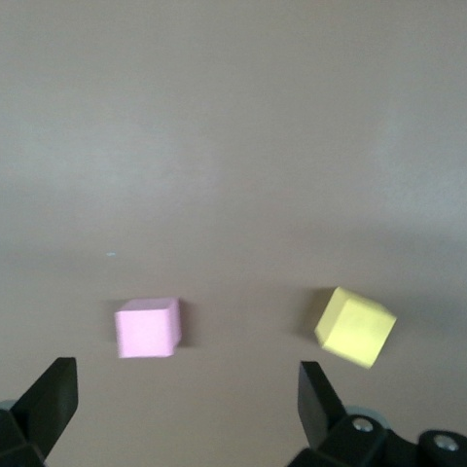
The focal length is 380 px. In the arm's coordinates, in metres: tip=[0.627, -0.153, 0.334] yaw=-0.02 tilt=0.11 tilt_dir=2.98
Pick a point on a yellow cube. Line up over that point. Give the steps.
Yellow cube: at (355, 326)
Where the gripper would land: (232, 265)
Gap right in the picture ≈ 0.143 m
Gap up in the picture ≈ -0.062 m
Picture right, in the arm's axes = (cos(yaw), sin(yaw)) = (cos(-0.02), sin(-0.02)) = (1.000, -0.020)
Picture up, in the arm's axes = (-sin(yaw), cos(yaw)) = (0.020, 1.000)
Move = gap right × picture right + gap up × picture up = 0.143 × (1.000, -0.020) + (-0.062) × (0.020, 1.000) = (0.142, -0.065) m
Goal = tip + move = (0.627, -0.153) + (0.142, -0.065) = (0.769, -0.218) m
Distance to move = √(0.142² + (-0.065)²) = 0.156 m
Lined up before moving (within 0.02 m)? 0.156 ≥ 0.02, so no
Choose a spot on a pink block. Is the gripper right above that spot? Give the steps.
Pink block: at (147, 321)
Where the gripper would land: (232, 265)
Gap right in the picture ≈ -0.101 m
Gap up in the picture ≈ -0.059 m
Picture right, in the arm's axes = (cos(yaw), sin(yaw)) = (cos(-0.02), sin(-0.02)) = (1.000, -0.020)
Picture up, in the arm's axes = (-sin(yaw), cos(yaw)) = (0.020, 1.000)
Move = gap right × picture right + gap up × picture up = -0.101 × (1.000, -0.020) + (-0.059) × (0.020, 1.000) = (-0.102, -0.057) m
Goal = tip + move = (0.627, -0.153) + (-0.102, -0.057) = (0.525, -0.210) m
Distance to move = √((-0.102)² + (-0.057)²) = 0.117 m
Lined up (within 0.02 m)? 0.117 ≥ 0.02, so no
